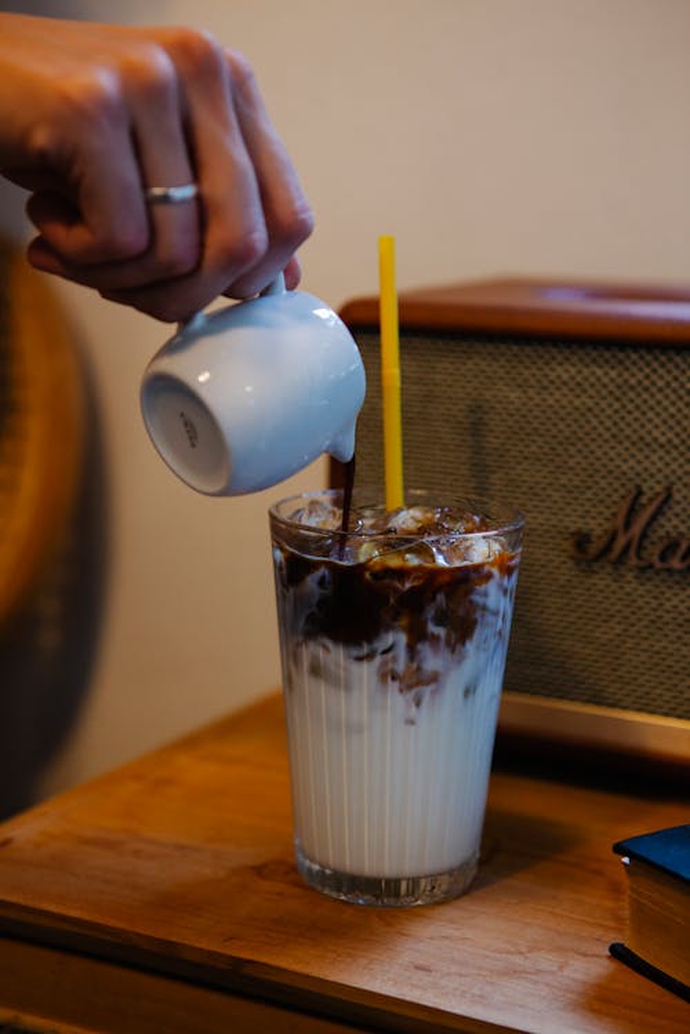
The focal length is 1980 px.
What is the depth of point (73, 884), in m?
0.689
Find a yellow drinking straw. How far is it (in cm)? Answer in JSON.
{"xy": [389, 374], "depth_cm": 69.9}
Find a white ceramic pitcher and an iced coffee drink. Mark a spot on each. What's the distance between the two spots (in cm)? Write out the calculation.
White ceramic pitcher: pixel (254, 392), depth ≈ 59.9 cm
Iced coffee drink: pixel (392, 688), depth ≈ 65.8 cm
Gap in the image plane ≈ 10.4 cm
Depth gap = 65.8 − 59.9 = 5.9 cm
Distance = √(gap in the image plane² + depth gap²) = √(10.4² + 5.9²) = 12.0 cm
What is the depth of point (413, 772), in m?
0.672
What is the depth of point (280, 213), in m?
0.611
